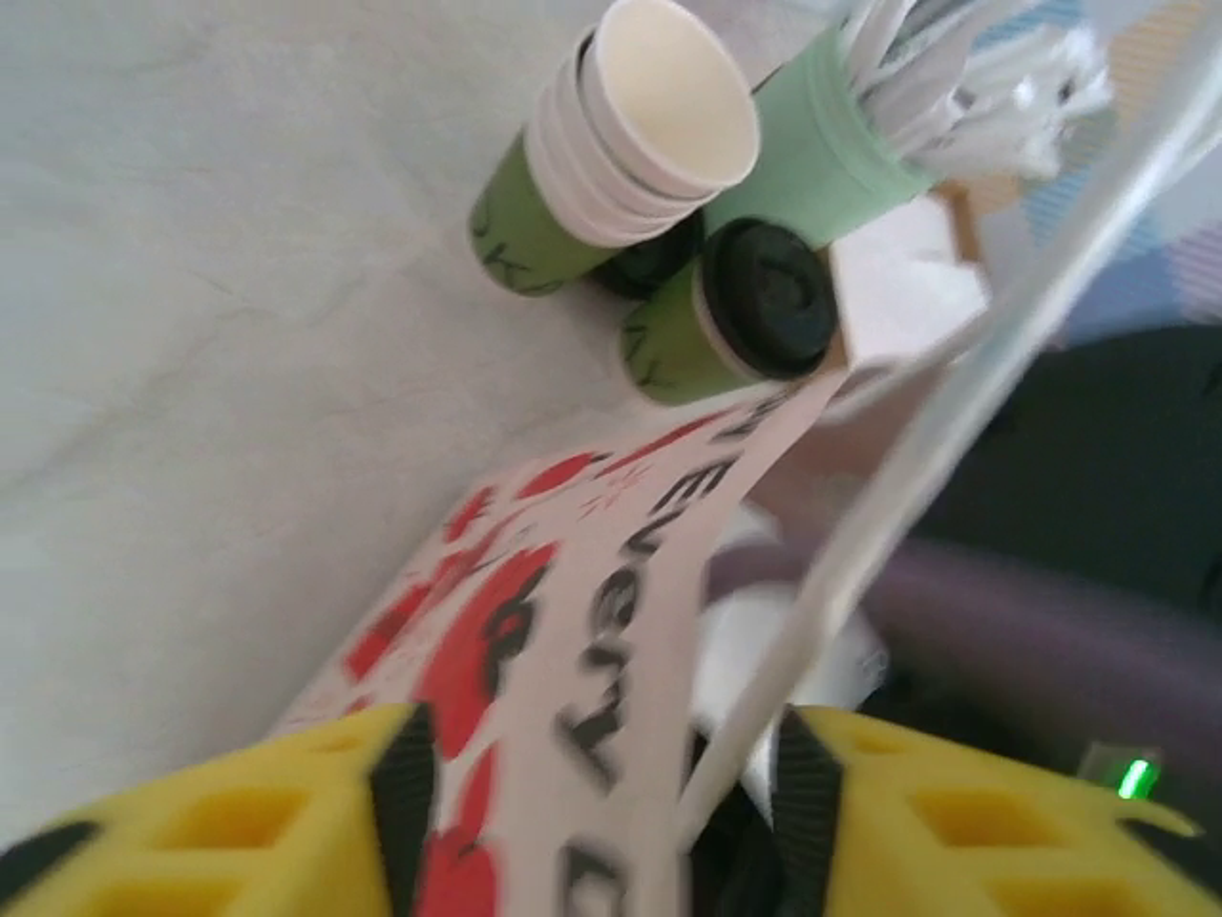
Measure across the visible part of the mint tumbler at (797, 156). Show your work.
True size: about 11.7 cm
Opposite edges: (703, 215), (866, 115)
Size in the image = sqrt((866 - 703)^2 + (215 - 115)^2) = 191 px
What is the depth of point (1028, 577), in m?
0.09
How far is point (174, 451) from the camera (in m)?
0.32
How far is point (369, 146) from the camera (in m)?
0.40
